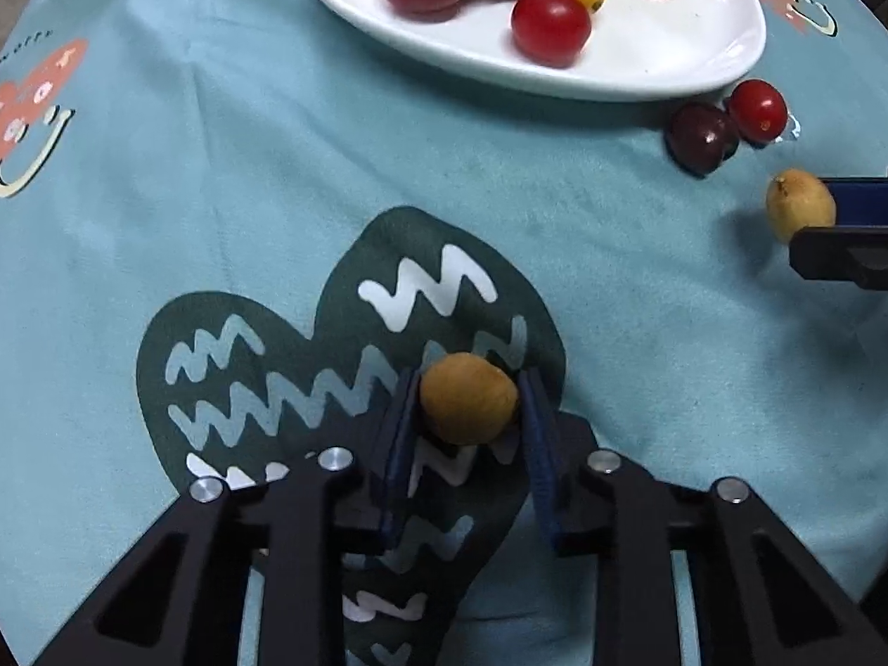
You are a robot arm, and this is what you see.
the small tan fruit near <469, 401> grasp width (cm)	2.6
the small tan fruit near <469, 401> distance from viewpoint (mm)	105
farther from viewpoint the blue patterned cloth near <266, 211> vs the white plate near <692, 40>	white plate
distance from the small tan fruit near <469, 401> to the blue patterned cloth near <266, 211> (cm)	9.5
